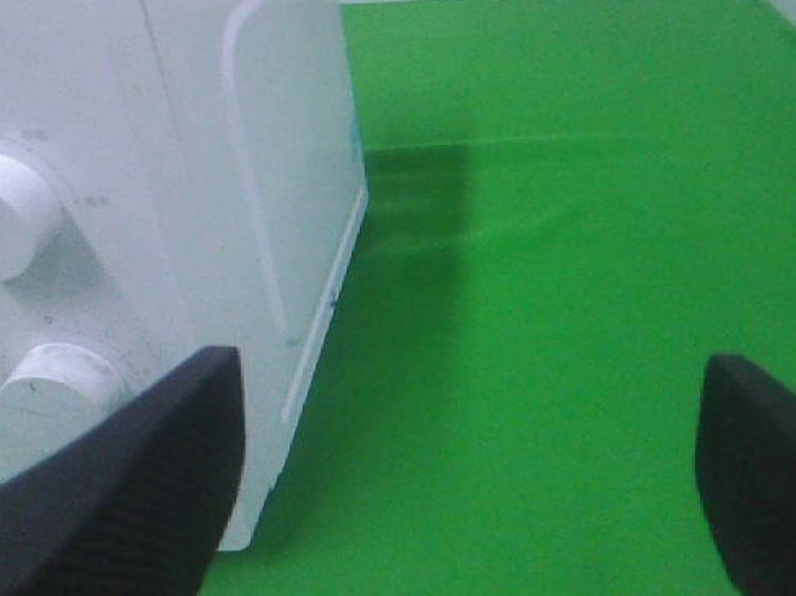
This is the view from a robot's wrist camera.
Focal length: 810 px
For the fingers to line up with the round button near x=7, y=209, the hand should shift 0.133 metres left.
